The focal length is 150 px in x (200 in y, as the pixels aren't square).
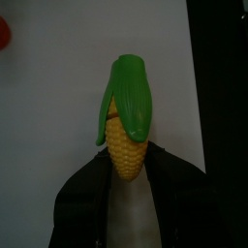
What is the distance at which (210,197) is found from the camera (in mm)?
72

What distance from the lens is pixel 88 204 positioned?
7.0 cm
